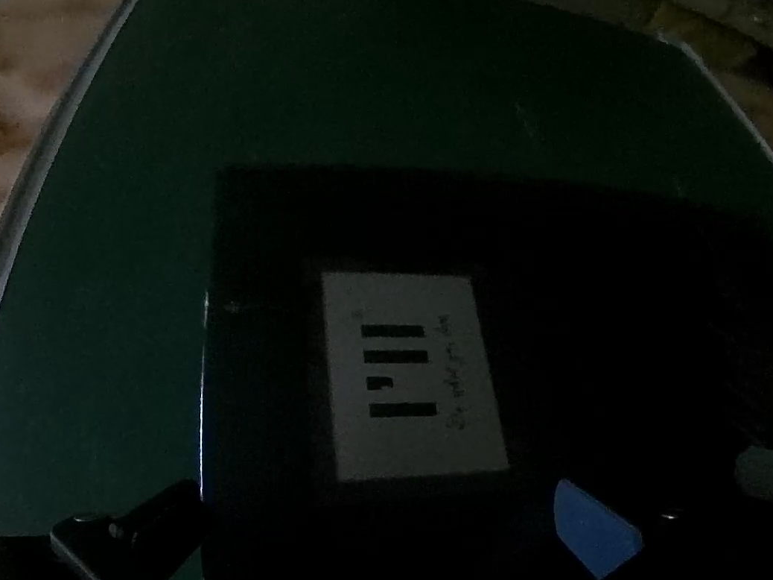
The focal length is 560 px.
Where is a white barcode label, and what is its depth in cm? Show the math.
Pixel: (414, 408)
Edge pixels: (329, 378), (487, 366)
Size in the image = sqrt((487 - 329)^2 + (378 - 366)^2) = 158 px
Real size ≈ 4.4 cm
Distance from the camera = focal length * real size / size in the image = 560 * 4.4 / 158 = 15.6 cm
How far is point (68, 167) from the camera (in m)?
0.243
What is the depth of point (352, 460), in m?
0.137
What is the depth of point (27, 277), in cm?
20.8
